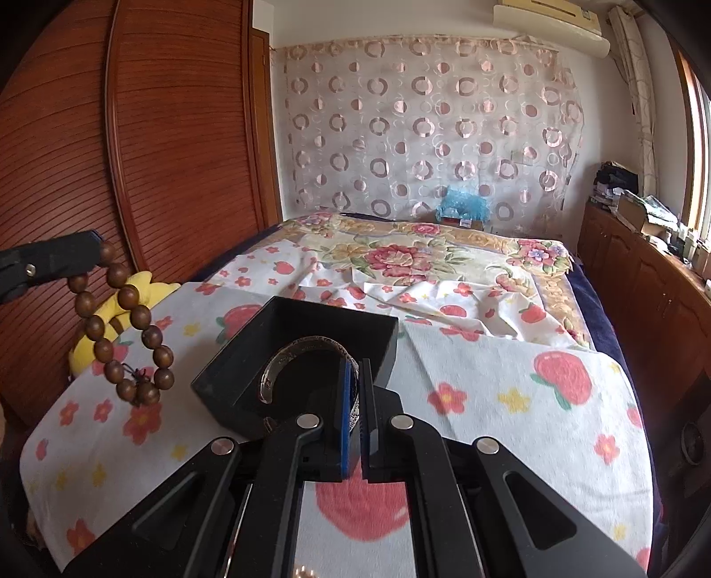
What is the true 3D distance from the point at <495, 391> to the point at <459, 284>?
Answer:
716 mm
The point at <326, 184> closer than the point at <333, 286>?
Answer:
Nope
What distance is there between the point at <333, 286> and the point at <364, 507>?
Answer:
789 mm
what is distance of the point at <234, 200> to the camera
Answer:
1114 mm
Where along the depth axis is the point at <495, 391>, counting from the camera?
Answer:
221 mm
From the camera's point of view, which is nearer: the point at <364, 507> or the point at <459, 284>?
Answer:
The point at <364, 507>
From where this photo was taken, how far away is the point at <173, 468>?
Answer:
161 mm
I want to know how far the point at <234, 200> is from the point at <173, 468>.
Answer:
1191 mm
